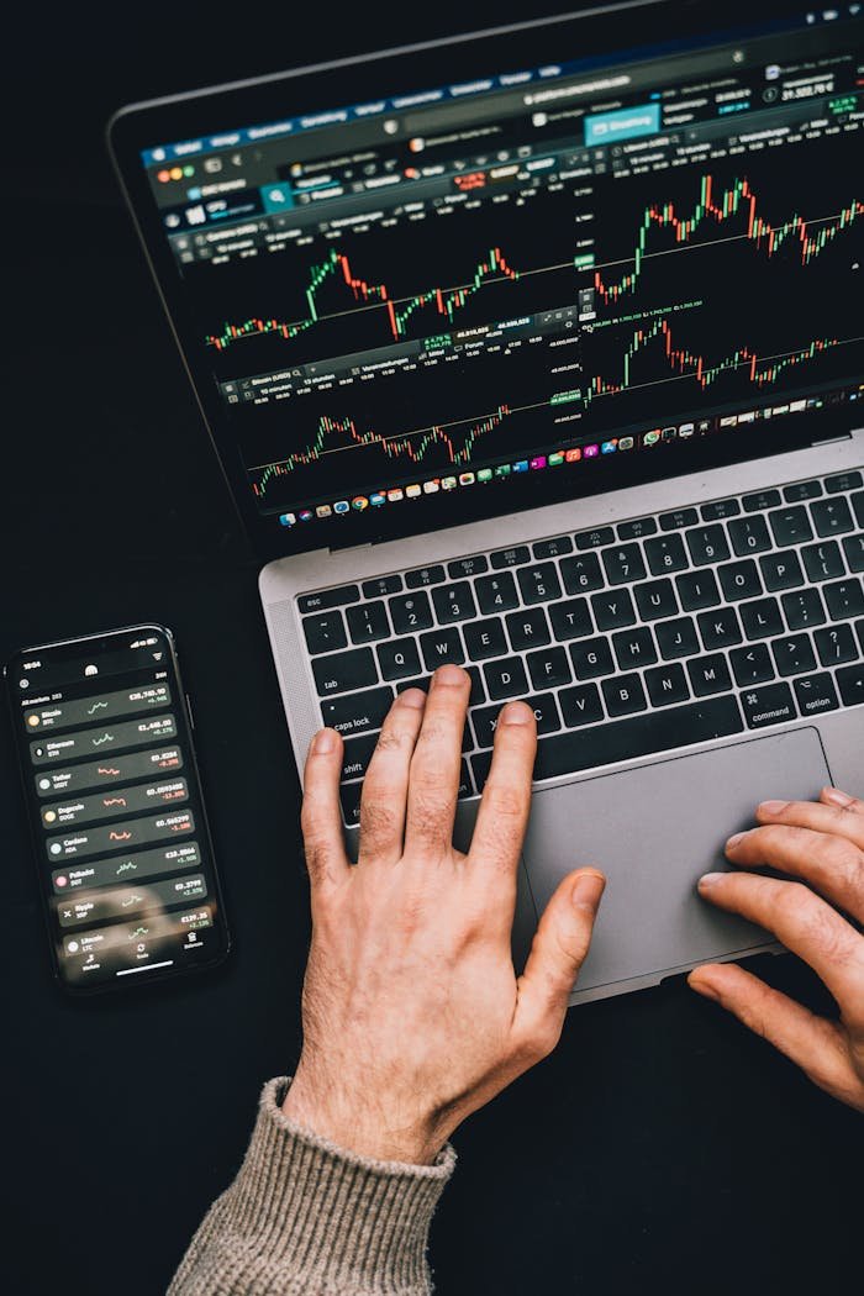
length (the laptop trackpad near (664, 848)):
5 inches
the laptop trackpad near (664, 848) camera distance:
20 inches
